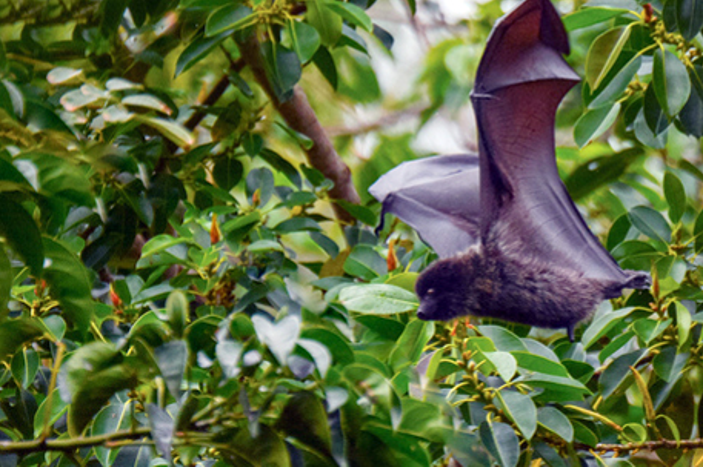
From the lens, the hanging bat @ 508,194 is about 1.71m away.
